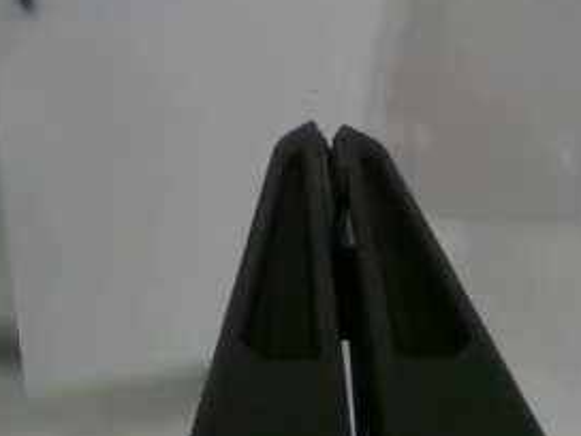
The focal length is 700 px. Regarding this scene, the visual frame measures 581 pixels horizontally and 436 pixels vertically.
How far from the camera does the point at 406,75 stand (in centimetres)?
131.5

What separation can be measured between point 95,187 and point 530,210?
0.953m

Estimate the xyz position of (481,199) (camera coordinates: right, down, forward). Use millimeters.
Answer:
(402, -38, 1456)

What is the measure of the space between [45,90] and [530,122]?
98.9 centimetres

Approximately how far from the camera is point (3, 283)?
0.915 meters

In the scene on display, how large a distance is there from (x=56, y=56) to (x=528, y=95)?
96.0 cm

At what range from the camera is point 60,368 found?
3.023ft

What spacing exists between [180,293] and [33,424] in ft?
0.859

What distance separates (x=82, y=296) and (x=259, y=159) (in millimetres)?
296

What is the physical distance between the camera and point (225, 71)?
2.346ft

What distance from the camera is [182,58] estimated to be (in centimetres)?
71.0

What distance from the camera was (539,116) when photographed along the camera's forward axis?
1375mm

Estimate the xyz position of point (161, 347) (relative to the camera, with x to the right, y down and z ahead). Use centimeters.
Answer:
(-16.7, 16.8, 91.2)

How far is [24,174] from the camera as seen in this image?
0.773 m

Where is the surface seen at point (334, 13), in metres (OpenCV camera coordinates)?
(0.045, -0.204, 0.682)

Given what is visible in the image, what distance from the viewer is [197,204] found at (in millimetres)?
806

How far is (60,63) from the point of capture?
2.360 ft

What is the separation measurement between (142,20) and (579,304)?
88.8 centimetres
